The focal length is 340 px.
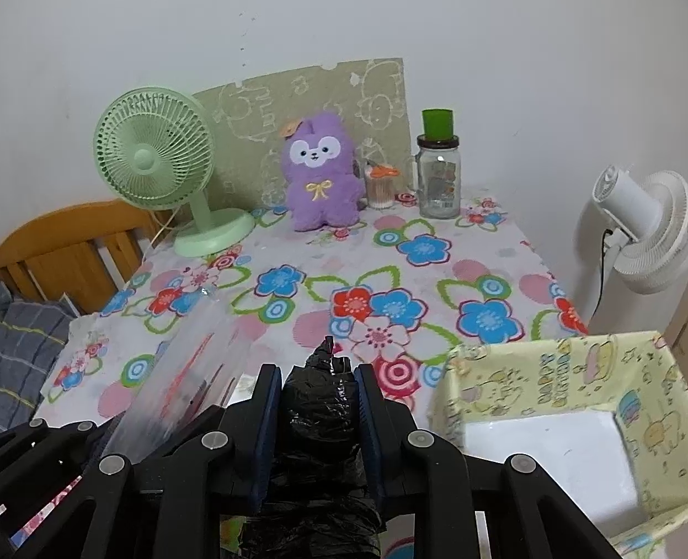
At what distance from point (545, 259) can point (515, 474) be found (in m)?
0.861

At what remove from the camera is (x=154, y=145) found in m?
0.420

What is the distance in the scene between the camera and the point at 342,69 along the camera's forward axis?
21.96 inches

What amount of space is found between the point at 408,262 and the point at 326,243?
0.469 feet

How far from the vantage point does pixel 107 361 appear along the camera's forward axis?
1.236ft

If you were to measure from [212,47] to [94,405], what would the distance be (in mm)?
654

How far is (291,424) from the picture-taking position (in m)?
0.098

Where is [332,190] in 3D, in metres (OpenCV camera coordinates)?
(-0.017, -0.152, 0.566)

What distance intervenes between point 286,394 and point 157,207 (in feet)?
1.748

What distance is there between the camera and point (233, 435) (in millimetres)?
79

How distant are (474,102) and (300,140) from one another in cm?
35.5

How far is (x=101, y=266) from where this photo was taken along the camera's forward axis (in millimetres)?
803

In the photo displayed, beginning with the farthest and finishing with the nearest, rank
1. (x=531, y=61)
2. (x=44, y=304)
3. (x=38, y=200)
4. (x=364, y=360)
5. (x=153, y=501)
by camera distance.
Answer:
(x=44, y=304) → (x=38, y=200) → (x=531, y=61) → (x=364, y=360) → (x=153, y=501)

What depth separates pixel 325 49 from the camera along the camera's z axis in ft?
1.752

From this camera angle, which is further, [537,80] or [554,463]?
[537,80]

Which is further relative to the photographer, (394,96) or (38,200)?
(38,200)

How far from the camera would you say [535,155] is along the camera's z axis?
0.625 m

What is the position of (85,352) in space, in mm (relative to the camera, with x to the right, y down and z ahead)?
(-381, 108, 389)

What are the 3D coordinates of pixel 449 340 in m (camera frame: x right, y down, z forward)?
(0.114, 0.064, 0.349)

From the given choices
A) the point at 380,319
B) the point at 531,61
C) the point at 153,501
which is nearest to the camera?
the point at 153,501

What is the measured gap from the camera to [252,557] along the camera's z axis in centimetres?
7.6

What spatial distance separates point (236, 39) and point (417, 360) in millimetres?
639

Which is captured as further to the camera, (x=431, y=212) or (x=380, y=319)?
(x=431, y=212)
